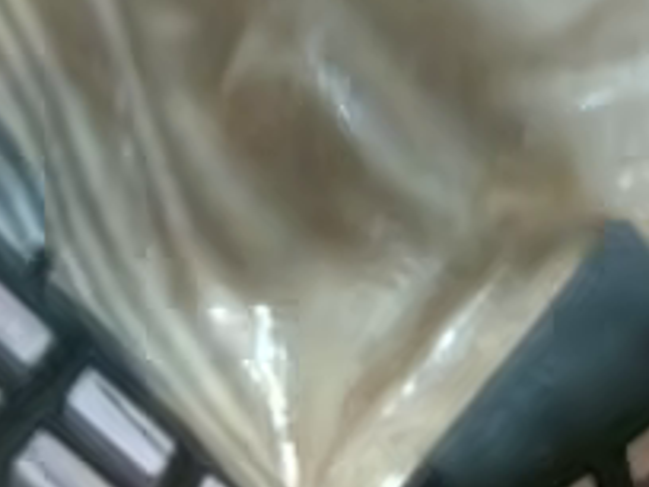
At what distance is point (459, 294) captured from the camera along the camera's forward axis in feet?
0.65

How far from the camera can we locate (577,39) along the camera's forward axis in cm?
17.8

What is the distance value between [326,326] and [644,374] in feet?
0.26

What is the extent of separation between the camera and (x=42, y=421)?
0.22 metres

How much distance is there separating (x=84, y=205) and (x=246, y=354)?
43mm

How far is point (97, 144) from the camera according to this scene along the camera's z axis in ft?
0.68

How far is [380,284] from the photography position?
0.20 meters

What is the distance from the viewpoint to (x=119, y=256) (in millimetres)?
212

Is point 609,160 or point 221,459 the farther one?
point 221,459

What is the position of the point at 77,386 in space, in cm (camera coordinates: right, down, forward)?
(-5.0, 3.0, 23.4)

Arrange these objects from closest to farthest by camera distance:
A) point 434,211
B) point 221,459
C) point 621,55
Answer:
point 621,55, point 434,211, point 221,459

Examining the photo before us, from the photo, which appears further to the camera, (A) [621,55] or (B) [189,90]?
(B) [189,90]

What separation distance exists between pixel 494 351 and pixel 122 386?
0.09 metres

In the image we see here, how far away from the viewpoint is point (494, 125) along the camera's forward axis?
0.613 feet

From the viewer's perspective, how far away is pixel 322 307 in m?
0.20

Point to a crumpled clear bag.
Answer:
(367, 97)

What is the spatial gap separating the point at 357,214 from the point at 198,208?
2.9 centimetres

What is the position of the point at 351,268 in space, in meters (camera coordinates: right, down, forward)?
(0.006, 0.005, 0.200)
